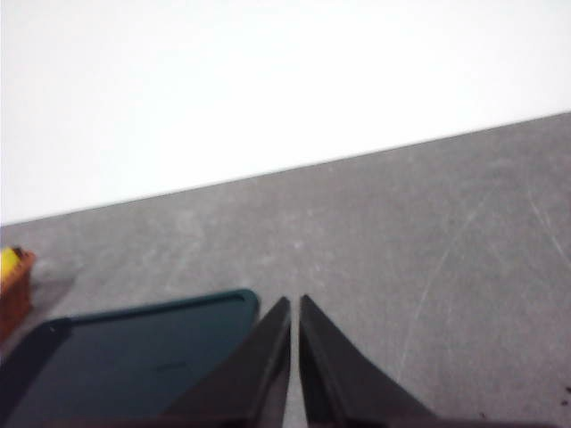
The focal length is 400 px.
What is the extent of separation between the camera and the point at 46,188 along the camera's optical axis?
0.77m

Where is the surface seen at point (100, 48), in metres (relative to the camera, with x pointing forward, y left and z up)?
(0.651, 0.310, 0.265)

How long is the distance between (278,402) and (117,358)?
1.157ft

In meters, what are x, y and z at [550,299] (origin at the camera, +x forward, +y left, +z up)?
(0.340, -0.217, -0.073)

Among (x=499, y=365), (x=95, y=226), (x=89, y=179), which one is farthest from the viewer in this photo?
(x=89, y=179)

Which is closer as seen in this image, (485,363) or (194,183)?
(485,363)

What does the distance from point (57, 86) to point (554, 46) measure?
0.81 m

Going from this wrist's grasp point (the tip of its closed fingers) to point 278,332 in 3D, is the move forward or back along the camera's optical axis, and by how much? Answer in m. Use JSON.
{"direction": "back", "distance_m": 0.026}

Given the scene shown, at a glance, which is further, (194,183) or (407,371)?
(194,183)

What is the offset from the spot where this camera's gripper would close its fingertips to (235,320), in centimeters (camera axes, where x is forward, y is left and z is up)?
(27.8, 5.8, -7.8)

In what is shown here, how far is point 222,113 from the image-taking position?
692 millimetres

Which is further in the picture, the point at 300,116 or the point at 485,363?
the point at 300,116

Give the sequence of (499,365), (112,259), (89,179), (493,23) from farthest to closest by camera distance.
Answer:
(89,179), (493,23), (112,259), (499,365)

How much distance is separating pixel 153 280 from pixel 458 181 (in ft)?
1.40

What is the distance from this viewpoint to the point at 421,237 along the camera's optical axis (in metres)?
0.46

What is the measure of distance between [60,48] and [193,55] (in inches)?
8.52

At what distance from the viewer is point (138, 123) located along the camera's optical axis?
70.6 centimetres

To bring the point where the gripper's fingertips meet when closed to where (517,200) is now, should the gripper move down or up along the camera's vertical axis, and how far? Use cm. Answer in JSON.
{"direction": "up", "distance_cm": 4.5}

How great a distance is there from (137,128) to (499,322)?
0.63 metres

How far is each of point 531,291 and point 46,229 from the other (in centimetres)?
76.5

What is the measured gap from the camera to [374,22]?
62.0 cm

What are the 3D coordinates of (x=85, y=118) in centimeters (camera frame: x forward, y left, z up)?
(70.5, 36.1, 16.5)

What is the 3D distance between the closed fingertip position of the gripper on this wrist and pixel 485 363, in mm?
241

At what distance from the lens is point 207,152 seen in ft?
2.38

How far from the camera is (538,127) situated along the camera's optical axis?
0.66 metres

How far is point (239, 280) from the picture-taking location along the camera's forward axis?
464mm

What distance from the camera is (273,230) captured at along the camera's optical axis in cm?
55.1
